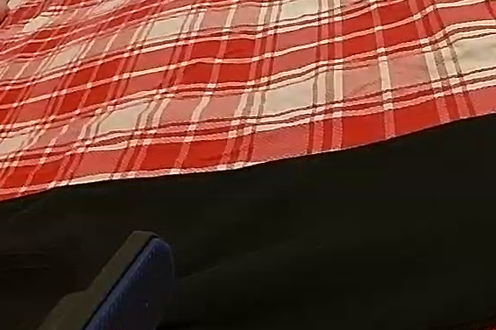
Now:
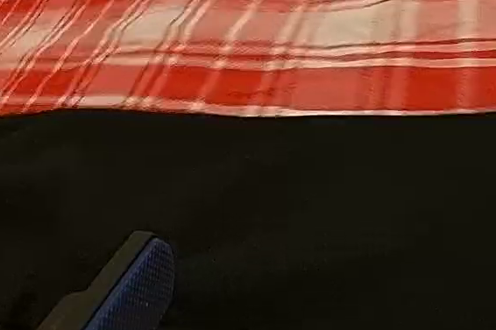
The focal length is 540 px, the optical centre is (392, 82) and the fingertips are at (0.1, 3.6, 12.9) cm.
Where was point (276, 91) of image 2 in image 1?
[239, 151]
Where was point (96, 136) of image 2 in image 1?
[95, 204]
